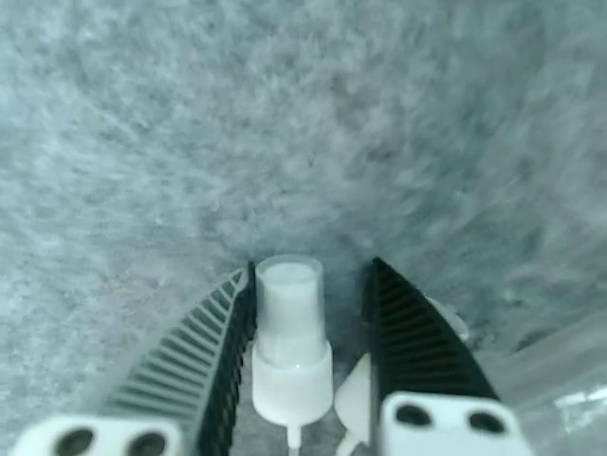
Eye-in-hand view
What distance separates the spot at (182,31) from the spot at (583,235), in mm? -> ~114 millimeters
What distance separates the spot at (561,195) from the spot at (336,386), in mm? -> ~86 millimeters
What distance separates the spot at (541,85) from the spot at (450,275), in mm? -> ~53 millimeters
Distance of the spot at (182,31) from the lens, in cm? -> Depth: 9.4 centimeters.
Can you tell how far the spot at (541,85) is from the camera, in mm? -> 100 millimeters or so.
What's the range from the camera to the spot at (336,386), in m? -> Maybe 0.139 meters.
